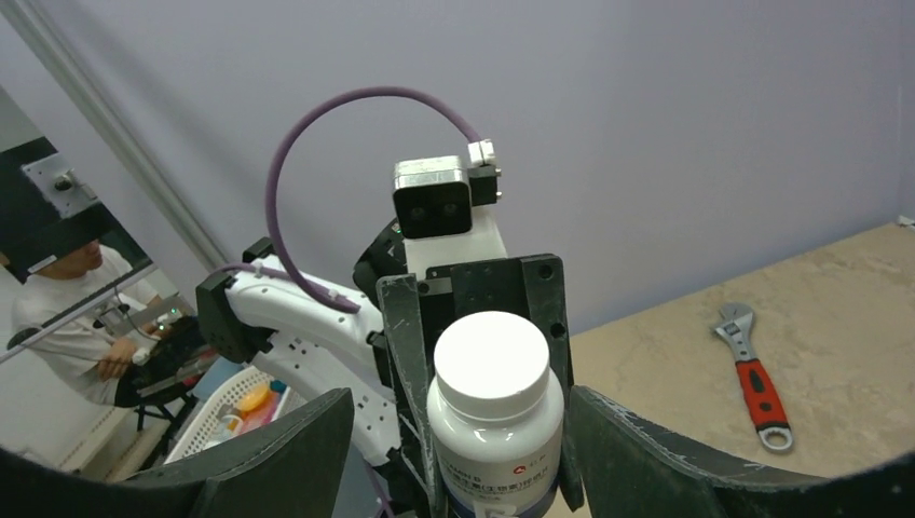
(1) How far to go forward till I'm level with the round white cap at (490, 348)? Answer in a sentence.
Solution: That'd be 1.4 cm.
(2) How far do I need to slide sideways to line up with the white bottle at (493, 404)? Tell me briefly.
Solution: Should be 1.1 cm to the right.
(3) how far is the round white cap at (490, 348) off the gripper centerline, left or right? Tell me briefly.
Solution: Maybe 1.1 cm to the right.
